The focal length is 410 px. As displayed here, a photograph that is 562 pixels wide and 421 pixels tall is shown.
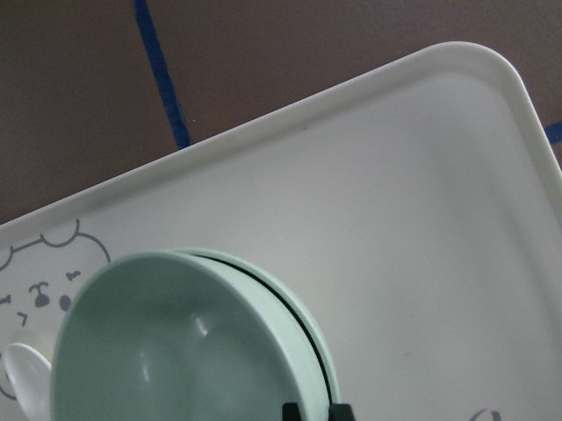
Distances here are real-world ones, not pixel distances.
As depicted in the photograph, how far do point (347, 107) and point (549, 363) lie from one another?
0.536ft

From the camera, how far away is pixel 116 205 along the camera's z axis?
25.5cm

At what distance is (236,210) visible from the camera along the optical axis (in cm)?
23.6

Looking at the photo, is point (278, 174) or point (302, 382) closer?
point (302, 382)

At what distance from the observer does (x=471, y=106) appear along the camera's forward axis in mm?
210

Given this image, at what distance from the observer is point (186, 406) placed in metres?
0.221

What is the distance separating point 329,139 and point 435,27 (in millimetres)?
81

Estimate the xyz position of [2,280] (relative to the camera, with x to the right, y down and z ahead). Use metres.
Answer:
(-0.188, 0.048, 0.272)

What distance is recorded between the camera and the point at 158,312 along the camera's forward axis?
0.216 m

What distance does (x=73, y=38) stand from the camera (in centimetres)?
27.0

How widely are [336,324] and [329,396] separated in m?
0.036

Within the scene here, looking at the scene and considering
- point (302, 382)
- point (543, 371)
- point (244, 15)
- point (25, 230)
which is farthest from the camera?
point (25, 230)

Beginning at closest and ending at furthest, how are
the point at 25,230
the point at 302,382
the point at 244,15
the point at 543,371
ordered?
the point at 302,382, the point at 543,371, the point at 244,15, the point at 25,230

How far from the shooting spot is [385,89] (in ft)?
0.721

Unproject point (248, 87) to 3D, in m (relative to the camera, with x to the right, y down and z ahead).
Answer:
(-0.020, -0.072, 0.240)

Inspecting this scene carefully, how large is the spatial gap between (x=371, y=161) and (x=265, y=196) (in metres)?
0.062

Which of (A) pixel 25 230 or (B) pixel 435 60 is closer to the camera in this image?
(B) pixel 435 60

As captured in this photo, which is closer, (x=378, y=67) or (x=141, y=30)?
(x=378, y=67)

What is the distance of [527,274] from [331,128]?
124 mm

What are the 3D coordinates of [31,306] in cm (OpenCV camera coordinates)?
(-16.4, 6.4, 26.5)

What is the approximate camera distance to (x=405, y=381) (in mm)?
210

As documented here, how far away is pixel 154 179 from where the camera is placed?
249 mm

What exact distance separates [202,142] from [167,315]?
0.100 meters
